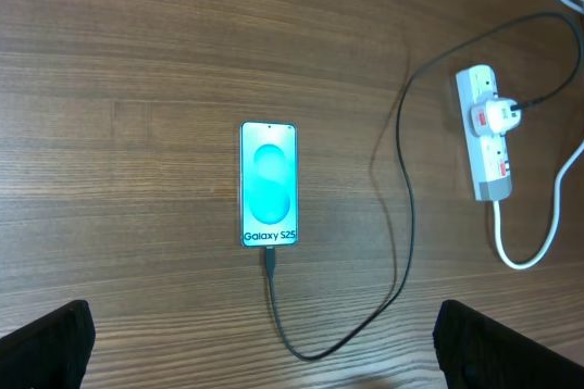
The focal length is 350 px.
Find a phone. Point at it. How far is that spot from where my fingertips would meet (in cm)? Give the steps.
Where the fingertips would meet: at (263, 318), depth ≈ 9.5 cm
Phone: at (268, 138), depth ≈ 41.9 cm
Ahead = object depth − fingertip depth = 41.9 − 9.5 = 32.4 cm
Right of the fingertips ≈ 0.2 cm
Down from the fingertips ≈ -10.0 cm
Straight-line distance = √(ahead² + right² + down²) = √(32.4² + 0.2² + (-10.0)²) = 33.9 cm
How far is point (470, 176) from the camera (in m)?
0.55
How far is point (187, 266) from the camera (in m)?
0.39
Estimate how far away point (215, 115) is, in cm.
40.6
